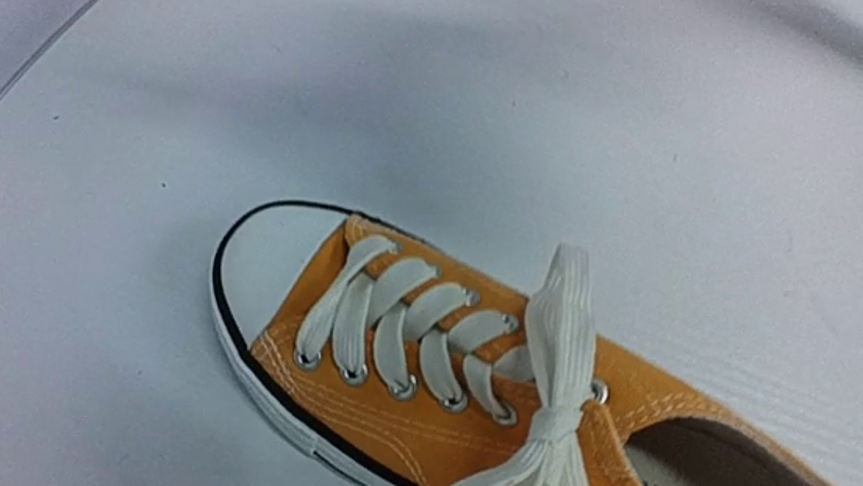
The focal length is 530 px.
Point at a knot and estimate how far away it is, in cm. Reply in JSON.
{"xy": [554, 424], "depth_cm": 12.8}
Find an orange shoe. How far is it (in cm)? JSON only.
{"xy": [380, 350], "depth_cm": 16.5}
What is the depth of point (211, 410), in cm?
20.9
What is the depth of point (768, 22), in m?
0.29
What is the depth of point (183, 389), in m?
0.21
